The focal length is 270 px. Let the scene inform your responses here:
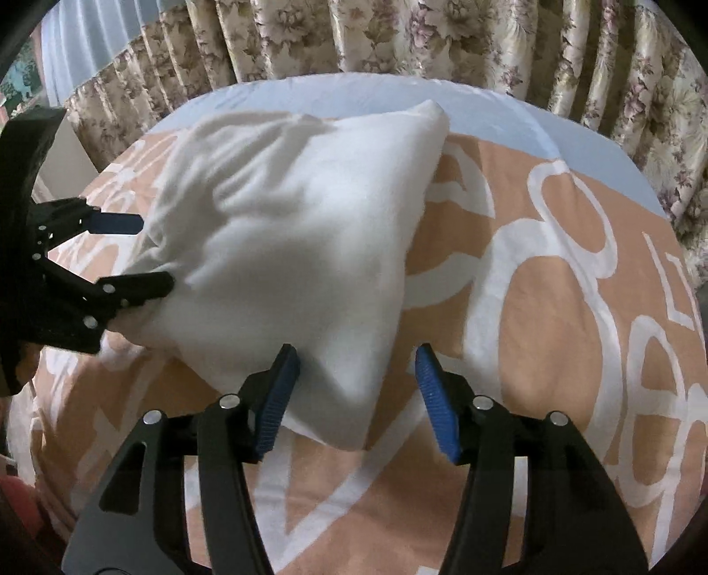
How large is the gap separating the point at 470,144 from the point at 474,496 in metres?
0.308

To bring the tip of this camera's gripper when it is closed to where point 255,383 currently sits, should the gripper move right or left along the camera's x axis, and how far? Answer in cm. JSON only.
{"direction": "left", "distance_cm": 3.6}

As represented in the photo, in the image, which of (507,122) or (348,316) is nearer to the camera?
(348,316)

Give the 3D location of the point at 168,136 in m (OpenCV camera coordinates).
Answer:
(-0.372, -0.295, 0.394)

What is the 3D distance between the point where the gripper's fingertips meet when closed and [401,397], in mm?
30

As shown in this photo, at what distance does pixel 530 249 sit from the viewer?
167 mm

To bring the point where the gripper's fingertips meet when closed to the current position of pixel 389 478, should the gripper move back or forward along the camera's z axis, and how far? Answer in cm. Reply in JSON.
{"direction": "back", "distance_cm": 2.7}

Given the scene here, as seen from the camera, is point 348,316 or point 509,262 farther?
point 509,262

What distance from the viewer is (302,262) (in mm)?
129

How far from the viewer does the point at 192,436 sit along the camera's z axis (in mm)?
63

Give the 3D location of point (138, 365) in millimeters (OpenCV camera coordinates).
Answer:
(-149, 57, 139)

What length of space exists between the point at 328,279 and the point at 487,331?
0.093m

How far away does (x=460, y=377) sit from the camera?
9.2cm

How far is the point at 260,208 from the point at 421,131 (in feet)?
0.419

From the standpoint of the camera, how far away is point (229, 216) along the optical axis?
0.528 feet

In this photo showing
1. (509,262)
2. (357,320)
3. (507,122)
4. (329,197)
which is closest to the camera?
(357,320)

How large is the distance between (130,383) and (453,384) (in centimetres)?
19.6

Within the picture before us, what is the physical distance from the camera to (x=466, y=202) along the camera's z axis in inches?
7.78

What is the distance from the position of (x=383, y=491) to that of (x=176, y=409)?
12.2cm

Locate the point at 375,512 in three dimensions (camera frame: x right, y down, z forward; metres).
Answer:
(0.010, 0.105, 0.092)

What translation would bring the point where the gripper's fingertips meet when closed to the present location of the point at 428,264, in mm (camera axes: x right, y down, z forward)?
(45, -48, 39)

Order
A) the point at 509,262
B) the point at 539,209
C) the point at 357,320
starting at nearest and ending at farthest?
the point at 357,320
the point at 509,262
the point at 539,209

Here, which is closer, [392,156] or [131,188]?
[392,156]

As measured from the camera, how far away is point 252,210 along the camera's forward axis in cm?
15.6

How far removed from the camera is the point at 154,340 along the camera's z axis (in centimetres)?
13.1

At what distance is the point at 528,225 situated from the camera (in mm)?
180

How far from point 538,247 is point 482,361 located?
10.3 centimetres
